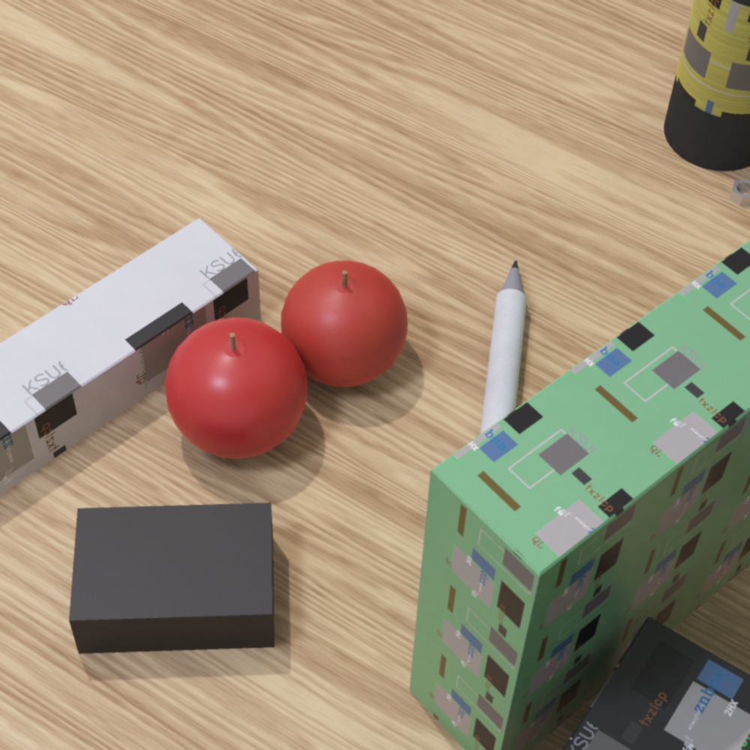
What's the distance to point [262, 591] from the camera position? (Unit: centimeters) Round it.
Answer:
about 67 centimetres
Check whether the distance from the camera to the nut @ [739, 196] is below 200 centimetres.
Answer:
yes
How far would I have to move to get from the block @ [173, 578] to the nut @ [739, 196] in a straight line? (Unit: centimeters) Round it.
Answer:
about 38 centimetres
